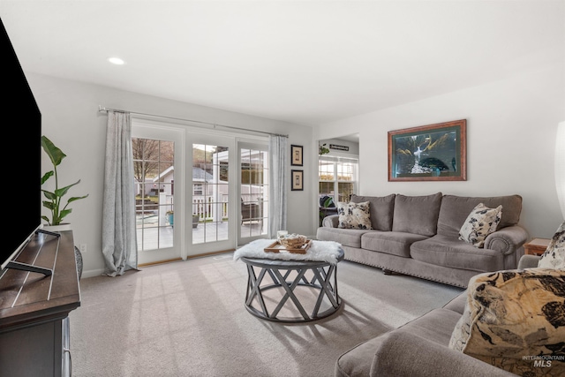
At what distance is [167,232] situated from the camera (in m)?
4.16

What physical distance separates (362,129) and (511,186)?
231 centimetres

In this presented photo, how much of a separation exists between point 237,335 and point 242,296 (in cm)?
76

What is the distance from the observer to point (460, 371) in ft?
2.44

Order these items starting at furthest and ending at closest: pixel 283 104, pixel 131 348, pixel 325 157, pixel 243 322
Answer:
pixel 325 157, pixel 283 104, pixel 243 322, pixel 131 348

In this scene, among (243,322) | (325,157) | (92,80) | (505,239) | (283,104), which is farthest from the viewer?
(325,157)

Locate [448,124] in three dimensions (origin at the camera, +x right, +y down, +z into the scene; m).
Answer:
(2.27, -0.88, 3.89)

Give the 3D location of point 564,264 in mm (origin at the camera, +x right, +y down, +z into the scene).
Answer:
(1195, 322, 1204)

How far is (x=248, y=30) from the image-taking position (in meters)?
2.34

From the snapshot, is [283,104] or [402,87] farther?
[283,104]

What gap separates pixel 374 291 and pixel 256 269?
1.49m

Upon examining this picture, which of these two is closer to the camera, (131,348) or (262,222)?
(131,348)

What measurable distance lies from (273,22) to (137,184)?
2.86 metres

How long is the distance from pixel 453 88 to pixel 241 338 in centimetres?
387

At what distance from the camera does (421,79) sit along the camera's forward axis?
3.42 meters

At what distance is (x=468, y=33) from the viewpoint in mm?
2387

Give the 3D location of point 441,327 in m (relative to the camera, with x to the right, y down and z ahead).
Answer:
(0.73, 0.64, 1.30)

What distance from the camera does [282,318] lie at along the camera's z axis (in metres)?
2.31

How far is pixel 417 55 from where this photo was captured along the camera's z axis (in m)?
2.79

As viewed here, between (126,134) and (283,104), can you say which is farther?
(283,104)

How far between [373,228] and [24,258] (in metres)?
3.88

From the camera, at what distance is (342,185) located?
23.3 ft

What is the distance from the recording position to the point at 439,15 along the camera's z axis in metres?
2.16
